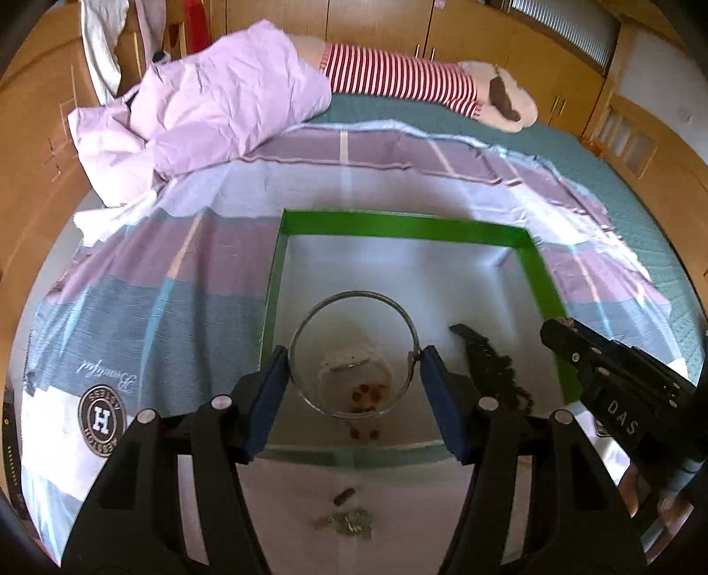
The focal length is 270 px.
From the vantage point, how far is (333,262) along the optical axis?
0.311 meters

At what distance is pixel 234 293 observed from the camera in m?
0.278

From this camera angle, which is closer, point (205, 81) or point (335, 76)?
point (205, 81)

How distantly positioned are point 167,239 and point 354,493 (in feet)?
1.201

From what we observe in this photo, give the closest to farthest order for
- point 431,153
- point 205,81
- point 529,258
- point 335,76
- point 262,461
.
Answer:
1. point 262,461
2. point 529,258
3. point 205,81
4. point 431,153
5. point 335,76

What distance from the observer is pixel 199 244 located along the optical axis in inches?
11.77

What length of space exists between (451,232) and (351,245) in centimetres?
11.1

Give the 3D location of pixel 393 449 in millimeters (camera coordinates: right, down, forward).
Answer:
(24, 104, 145)

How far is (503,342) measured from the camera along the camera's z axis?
0.270 metres

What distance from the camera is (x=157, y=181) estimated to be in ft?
1.063

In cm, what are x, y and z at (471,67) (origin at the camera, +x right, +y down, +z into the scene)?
(42.7, -77.6, 68.7)

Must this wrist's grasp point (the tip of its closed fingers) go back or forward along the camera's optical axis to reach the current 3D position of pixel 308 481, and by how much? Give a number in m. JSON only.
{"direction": "forward", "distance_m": 0.050}

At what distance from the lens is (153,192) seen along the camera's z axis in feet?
1.044

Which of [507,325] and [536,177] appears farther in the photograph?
[536,177]

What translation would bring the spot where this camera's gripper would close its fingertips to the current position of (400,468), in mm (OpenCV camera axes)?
(41, 127, 62)

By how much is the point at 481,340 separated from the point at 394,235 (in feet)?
0.460

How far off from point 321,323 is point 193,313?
137 mm

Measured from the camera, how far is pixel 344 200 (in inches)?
15.26

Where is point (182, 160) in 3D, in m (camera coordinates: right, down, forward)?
(-0.276, -0.196, 0.344)

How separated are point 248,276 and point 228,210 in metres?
0.127

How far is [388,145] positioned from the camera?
1.624 ft

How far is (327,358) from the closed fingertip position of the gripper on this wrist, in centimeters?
8.9

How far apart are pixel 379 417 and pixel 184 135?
489mm

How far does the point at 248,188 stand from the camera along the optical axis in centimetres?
38.3

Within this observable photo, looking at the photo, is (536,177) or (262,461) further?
(536,177)

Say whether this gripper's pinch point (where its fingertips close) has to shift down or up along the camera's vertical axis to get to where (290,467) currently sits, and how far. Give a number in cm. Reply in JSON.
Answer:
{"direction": "down", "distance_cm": 12.1}

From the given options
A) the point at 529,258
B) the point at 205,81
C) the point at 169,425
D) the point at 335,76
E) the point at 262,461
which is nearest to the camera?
the point at 169,425
